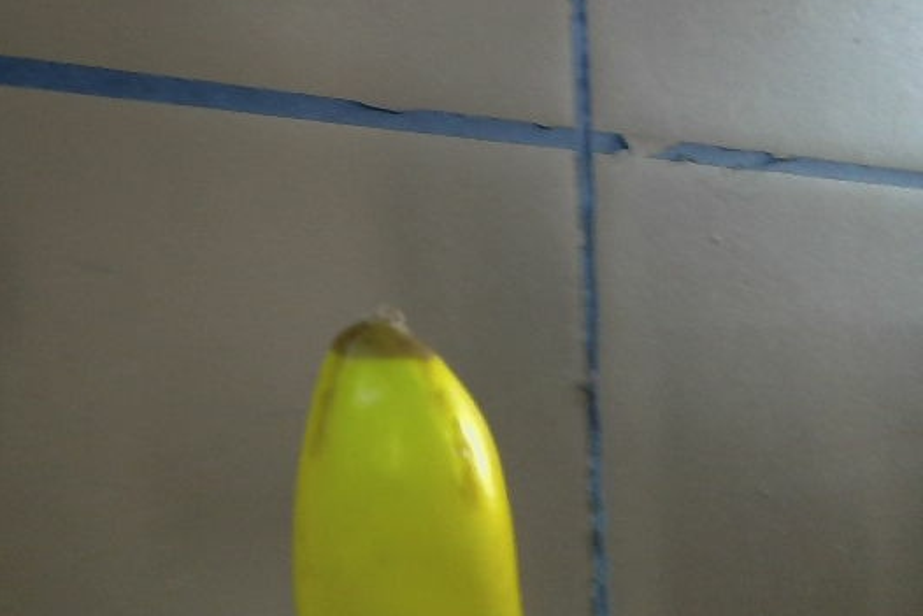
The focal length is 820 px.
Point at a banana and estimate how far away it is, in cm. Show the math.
Pixel: (402, 544)
Edge pixels: (297, 486), (504, 486)
Span in pixels = 504 - 297 = 207 px
Actual span: about 3.5 cm
Depth = focal length * actual span / span in pixels = 820 * 3.5 / 207 = 13.9 cm
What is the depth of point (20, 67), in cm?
27.0
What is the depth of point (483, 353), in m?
0.341
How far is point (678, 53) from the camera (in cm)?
39.9
